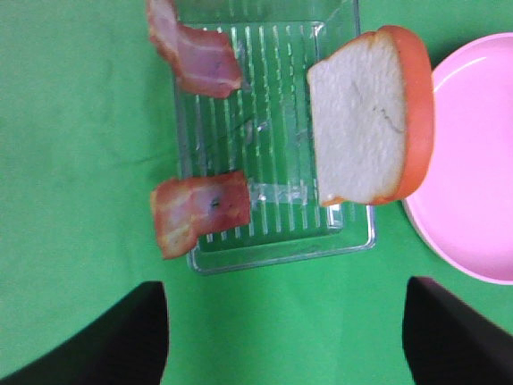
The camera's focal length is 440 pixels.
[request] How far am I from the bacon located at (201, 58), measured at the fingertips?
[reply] 25.8 centimetres
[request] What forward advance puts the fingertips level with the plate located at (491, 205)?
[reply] 25.8 centimetres
